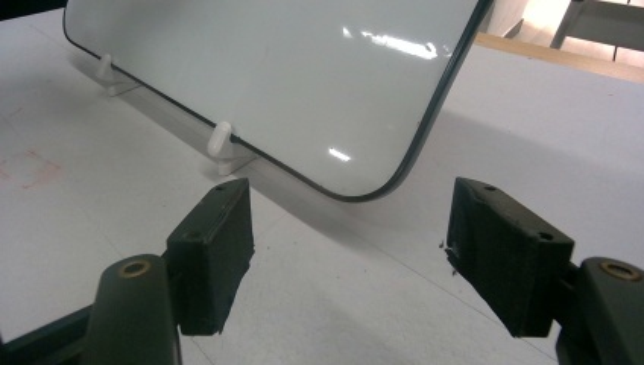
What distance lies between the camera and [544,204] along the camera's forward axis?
199 millimetres

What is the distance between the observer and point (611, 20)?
3.636ft

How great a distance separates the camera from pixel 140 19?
268mm

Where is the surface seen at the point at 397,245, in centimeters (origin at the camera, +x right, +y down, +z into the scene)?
(4.1, 3.5, 18.0)

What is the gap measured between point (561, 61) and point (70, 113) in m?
0.483

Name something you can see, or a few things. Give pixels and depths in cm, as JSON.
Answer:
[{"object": "tilted whiteboard", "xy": [266, 69], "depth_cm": 19.7}, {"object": "faint red stain", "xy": [31, 169], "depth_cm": 22.9}]

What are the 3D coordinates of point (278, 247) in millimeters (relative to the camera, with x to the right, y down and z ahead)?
(-23, 35, 180)

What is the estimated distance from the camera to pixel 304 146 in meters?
0.180

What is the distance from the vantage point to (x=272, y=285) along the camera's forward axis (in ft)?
0.536

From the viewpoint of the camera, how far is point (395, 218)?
0.634 feet

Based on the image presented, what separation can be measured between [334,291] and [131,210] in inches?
5.29

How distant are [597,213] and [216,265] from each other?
223mm

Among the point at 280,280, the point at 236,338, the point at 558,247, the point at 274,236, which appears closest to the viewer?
the point at 558,247

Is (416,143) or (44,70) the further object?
(44,70)

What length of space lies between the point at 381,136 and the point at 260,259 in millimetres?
89

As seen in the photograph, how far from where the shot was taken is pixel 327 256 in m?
0.175

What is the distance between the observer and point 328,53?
176 mm

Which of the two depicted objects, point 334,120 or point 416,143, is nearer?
point 416,143
